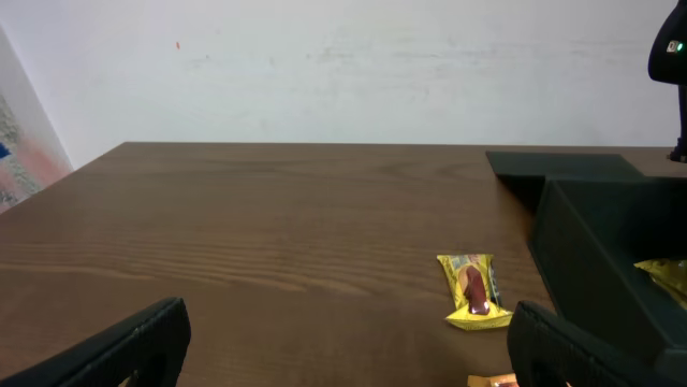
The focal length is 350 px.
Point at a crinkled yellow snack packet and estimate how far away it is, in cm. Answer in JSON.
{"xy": [480, 313], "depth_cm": 27.1}
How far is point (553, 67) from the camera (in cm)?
56.2
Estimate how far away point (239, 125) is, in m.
0.688
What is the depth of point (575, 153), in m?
0.553
